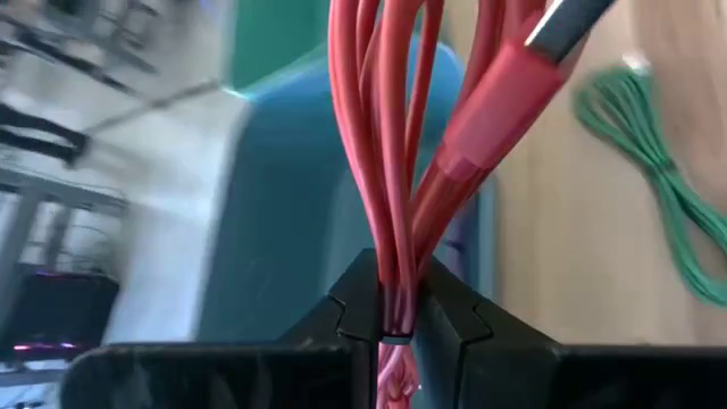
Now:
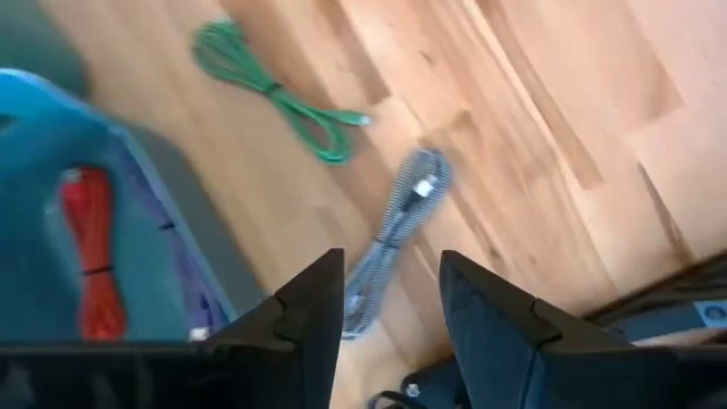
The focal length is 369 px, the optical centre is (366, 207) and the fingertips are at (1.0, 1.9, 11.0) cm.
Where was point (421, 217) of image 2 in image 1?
out of view
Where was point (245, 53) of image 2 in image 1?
[650, 115]
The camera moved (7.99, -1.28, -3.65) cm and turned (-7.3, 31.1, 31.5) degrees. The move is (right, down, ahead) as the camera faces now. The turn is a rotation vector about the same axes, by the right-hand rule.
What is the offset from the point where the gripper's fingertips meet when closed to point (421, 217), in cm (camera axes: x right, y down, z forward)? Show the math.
Same point in image 1: out of view, so can't triangulate
Depth: about 28.9 cm
Right of the camera = (x - centre x) * depth / focal length = (421 - 366) * 28.9 / 369 = 4.3 cm
Down from the camera = (y - centre y) * depth / focal length = (217 - 207) * 28.9 / 369 = 0.8 cm
Offset = (right, down, depth) - fingertips = (4.3, 0.8, 28.9) - (1.0, 1.9, 11.0) = (3.3, -1.1, 17.9) cm
Between the fingers? no
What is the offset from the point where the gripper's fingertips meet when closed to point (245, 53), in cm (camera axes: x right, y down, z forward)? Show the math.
Same point in image 1: (650, 115)
Lens distortion: small
Without the rotation = (650, 115) rotated by (7.3, -31.1, -31.5) degrees = (338, 16)
Disparity in x = 338 - 245 = 93 px
Pixels from centre = 338 - 366 = -28 px
Depth = (focal length * move right - pixels from centre * move ahead) / disparity = (369 * 7.99 - (-28) * (-3.65)) / 93 = (2948.31 - 102.2) / 93 = 2846.11 / 93 = 30.6 cm
Right of the camera = (x - centre x) * depth / focal length = (245 - 366) * 30.6 / 369 = -10.0 cm
Down from the camera = (y - centre y) * depth / focal length = (53 - 207) * 30.6 / 369 = -12.8 cm
Offset = (right, down, depth) - fingertips = (-10.0, -12.8, 30.6) - (1.0, 1.9, 11.0) = (-11.0, -14.7, 19.6) cm
Between the fingers? no
